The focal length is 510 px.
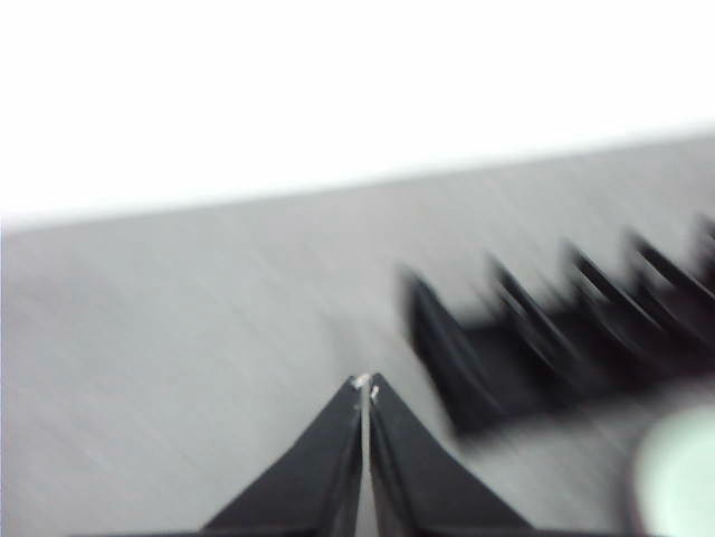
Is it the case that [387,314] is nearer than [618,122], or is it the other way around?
[387,314]

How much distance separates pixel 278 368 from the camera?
446 mm

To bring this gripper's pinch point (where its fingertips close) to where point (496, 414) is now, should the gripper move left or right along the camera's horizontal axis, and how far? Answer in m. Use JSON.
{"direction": "right", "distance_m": 0.094}

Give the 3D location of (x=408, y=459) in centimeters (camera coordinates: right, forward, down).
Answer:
(0.7, 8.3, 3.1)

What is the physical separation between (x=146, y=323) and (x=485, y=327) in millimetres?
328

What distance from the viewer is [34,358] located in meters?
0.469

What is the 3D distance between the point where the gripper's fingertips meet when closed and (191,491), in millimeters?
292

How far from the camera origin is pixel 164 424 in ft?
1.325

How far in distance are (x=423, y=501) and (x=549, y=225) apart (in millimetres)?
591

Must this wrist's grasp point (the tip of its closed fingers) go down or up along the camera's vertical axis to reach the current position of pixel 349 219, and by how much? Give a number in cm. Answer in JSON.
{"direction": "up", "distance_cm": 9.3}

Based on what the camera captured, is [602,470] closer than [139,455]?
Yes

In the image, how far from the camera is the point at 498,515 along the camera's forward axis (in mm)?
69

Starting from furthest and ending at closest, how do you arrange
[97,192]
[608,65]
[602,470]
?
[608,65] > [97,192] > [602,470]

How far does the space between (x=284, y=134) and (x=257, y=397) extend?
39.4 centimetres

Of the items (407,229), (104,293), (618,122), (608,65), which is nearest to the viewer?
(104,293)

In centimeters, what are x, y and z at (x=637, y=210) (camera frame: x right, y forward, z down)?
(33.7, 63.4, -7.3)

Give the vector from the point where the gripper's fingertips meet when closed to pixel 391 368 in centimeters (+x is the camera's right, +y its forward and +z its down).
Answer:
(2.1, 31.8, 5.7)

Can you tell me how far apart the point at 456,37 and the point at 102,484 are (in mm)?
625

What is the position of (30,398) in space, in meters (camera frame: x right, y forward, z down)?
(-0.283, 0.430, 0.110)

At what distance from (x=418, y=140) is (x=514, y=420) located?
0.473m

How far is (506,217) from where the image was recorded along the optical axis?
2.082 ft

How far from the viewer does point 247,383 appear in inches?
17.10

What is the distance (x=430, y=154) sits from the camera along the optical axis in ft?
2.475

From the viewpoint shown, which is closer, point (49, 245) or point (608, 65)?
point (49, 245)

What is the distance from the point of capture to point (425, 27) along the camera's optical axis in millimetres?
647

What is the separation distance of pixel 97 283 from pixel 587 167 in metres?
0.655

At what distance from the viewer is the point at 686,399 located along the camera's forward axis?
40.2 cm
